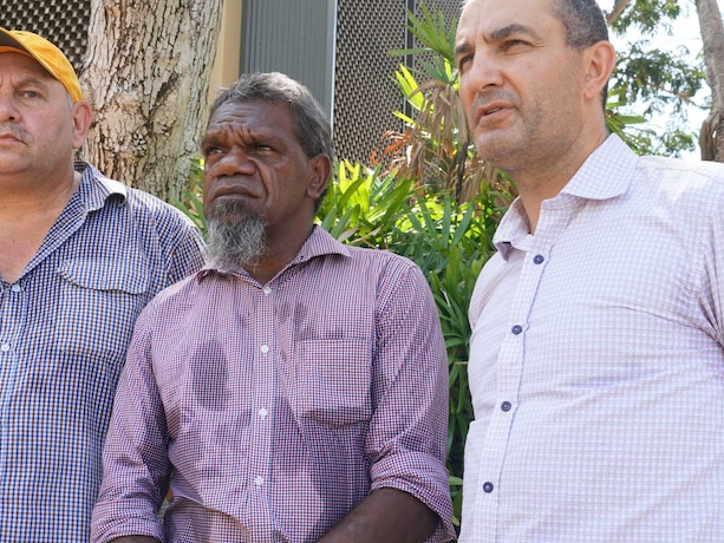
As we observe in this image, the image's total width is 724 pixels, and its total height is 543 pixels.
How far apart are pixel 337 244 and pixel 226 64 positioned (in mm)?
7440

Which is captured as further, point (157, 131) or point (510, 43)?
point (157, 131)

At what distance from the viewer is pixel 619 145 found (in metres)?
2.34

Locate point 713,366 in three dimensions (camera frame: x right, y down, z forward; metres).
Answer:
(0.66, 0.18, 2.01)

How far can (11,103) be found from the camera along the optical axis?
3093mm

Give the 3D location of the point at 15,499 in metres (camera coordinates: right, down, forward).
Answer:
(-0.88, 0.58, 2.66)

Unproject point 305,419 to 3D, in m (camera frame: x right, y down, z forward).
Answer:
(-0.14, 0.35, 2.52)

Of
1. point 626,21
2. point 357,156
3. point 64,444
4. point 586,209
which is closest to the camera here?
point 586,209

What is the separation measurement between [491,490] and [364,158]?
1086cm

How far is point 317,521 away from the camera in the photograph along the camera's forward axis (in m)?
2.44

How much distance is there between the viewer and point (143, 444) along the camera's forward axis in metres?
2.60

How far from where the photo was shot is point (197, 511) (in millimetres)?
2534

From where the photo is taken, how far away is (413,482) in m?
2.43

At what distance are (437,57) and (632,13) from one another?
1330 cm

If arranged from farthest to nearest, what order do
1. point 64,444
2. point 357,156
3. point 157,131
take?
point 357,156
point 157,131
point 64,444

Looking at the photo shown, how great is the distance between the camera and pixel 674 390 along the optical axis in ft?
6.53

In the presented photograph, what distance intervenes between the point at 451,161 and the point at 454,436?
242cm

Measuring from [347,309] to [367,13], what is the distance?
10338 mm

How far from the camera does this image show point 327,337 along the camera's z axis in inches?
102

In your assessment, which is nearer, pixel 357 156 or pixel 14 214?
pixel 14 214

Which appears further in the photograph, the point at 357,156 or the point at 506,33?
the point at 357,156

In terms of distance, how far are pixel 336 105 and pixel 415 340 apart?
9287 millimetres

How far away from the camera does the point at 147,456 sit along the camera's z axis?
2614 millimetres
